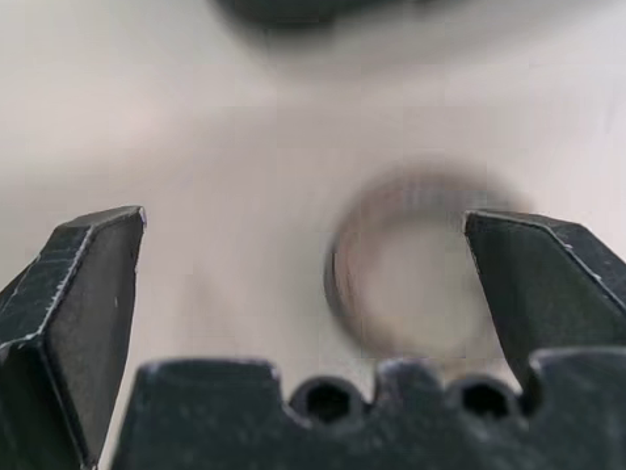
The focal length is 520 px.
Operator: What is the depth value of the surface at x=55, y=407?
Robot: 0.061 m
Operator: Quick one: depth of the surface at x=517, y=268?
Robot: 0.089 m
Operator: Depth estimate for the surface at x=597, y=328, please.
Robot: 0.070 m
